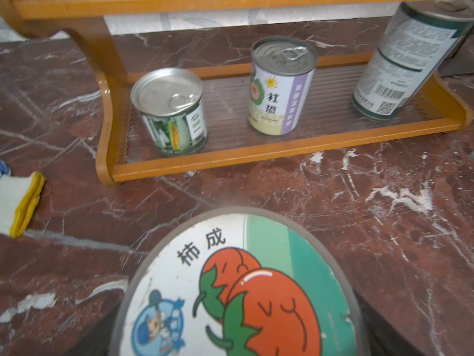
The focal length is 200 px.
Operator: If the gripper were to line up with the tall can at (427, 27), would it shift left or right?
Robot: right
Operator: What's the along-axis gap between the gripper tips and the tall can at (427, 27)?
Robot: 18.3 centimetres
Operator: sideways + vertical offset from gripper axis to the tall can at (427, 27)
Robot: right by 19.0 centimetres, up by 12.3 centimetres
